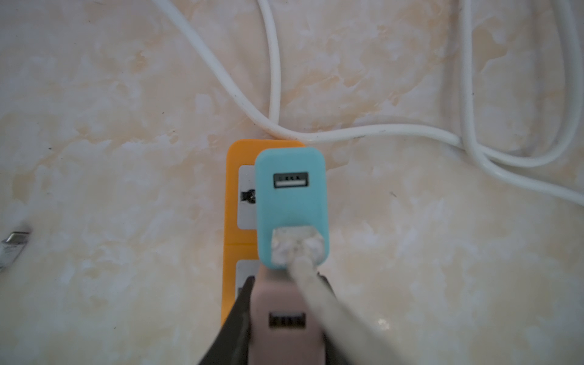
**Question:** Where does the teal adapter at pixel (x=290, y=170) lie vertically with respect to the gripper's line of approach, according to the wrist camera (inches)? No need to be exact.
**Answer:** 2 inches up

